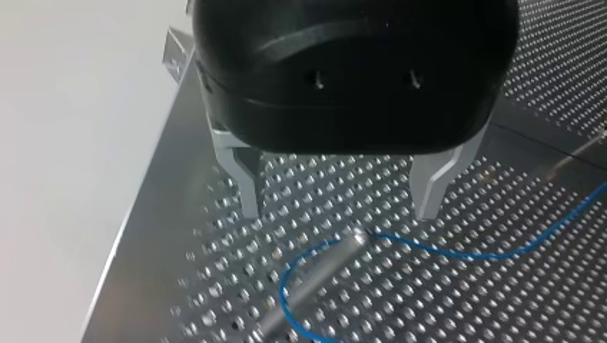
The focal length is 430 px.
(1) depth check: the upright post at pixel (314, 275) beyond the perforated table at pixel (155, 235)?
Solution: no
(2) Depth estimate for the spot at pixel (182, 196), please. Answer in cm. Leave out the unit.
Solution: 34.0
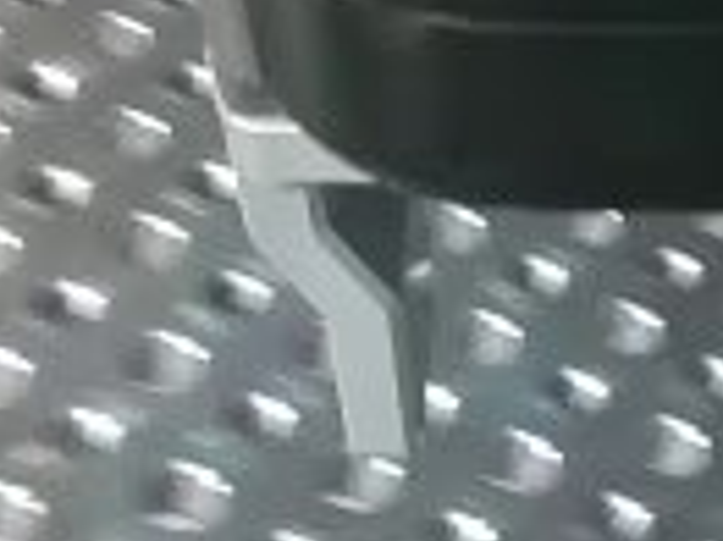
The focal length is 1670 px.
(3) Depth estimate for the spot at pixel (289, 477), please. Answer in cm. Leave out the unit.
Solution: 19.7
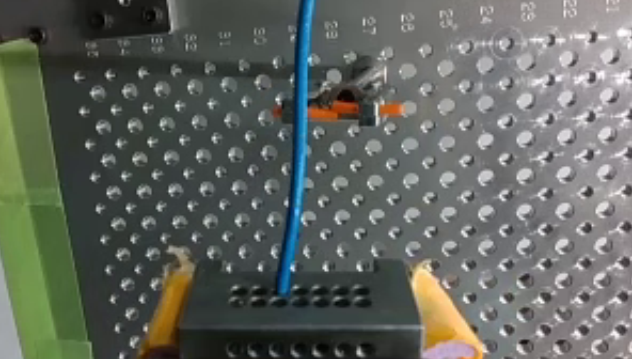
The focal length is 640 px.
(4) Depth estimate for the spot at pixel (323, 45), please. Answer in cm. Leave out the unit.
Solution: 35.2
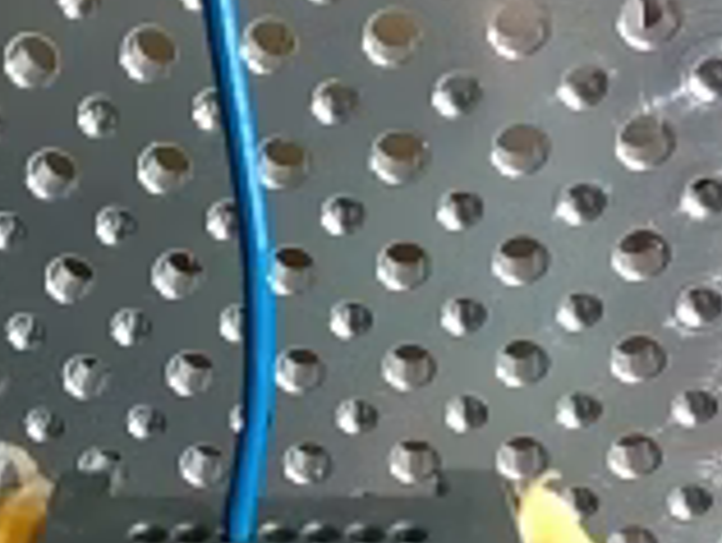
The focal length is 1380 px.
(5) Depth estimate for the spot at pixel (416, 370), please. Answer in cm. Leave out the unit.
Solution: 25.5
